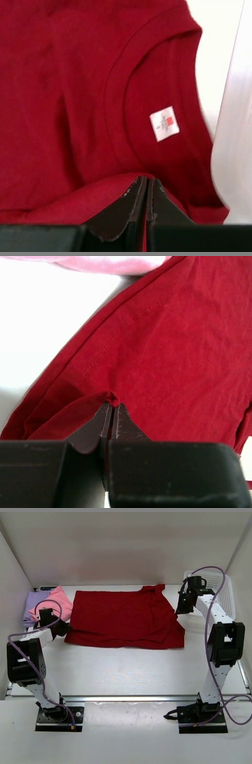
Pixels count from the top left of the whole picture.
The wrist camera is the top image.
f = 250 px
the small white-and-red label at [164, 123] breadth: 2.3 cm.
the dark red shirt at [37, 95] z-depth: 26.0 cm.
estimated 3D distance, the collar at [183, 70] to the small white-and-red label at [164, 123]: 5.1 cm.
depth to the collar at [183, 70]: 22.2 cm.
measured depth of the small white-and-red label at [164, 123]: 23.9 cm.
